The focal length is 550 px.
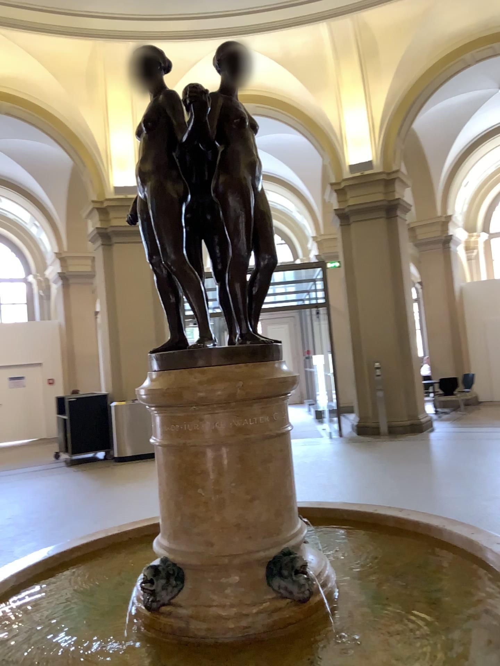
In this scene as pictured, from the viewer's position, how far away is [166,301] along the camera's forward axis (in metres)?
1.75

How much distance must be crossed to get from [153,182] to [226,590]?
1.22 m

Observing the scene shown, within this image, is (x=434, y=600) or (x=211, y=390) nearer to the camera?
(x=211, y=390)

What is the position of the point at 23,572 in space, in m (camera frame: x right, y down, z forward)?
(-0.86, 0.91, 2.10)

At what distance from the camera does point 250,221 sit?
1.75m

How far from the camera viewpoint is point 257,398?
164 cm

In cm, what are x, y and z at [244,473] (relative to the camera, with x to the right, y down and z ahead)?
(-2, 42, 162)

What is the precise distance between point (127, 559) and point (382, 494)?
3.98 feet

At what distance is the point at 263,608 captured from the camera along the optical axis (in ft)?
4.97

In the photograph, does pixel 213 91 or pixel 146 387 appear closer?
pixel 146 387

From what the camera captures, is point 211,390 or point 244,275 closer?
point 211,390

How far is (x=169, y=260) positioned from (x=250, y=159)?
41cm

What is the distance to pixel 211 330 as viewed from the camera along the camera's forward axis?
189 centimetres

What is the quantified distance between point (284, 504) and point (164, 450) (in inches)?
15.7

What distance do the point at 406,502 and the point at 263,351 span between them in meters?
1.22

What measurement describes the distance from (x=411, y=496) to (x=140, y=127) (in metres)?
1.96

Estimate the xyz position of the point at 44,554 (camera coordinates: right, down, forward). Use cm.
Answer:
(-82, 89, 221)

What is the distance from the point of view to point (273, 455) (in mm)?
1670

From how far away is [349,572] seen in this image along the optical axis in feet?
6.63

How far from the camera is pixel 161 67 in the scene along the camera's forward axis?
69.6 inches

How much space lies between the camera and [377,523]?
94.1 inches
